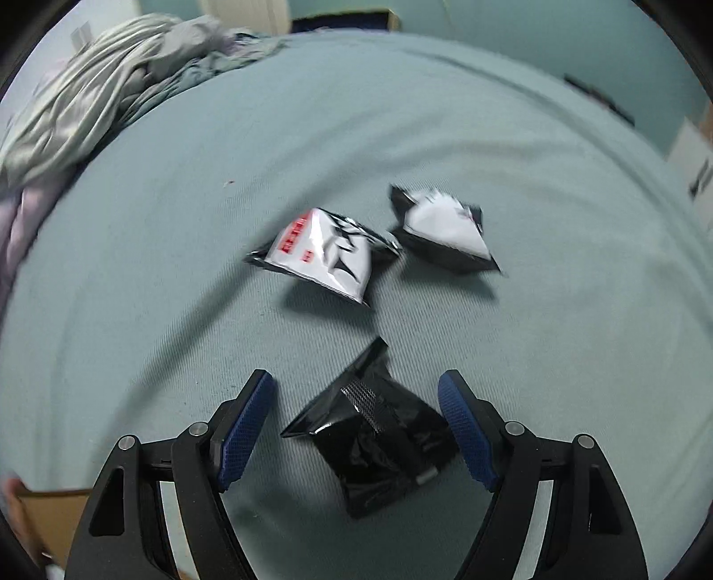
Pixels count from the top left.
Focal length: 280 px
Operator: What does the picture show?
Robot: A two-fingered gripper is positioned around one of three small wrappered packets on a pale green-blue cloth surface.
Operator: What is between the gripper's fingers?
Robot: It is a small, shiny black packet.
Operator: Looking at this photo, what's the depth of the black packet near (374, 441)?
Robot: 3.5 in
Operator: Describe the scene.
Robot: A gripper with blue pads on its fingers reaches over a surface covered in pale green-blue fabric. Three small shiny packets lie on it, one between the fingers and two with white areas farther back. Some bunched-up cloth is at the upper left.
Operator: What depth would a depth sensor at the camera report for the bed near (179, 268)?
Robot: 5.7 in
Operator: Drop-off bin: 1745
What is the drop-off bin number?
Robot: Bin 1745
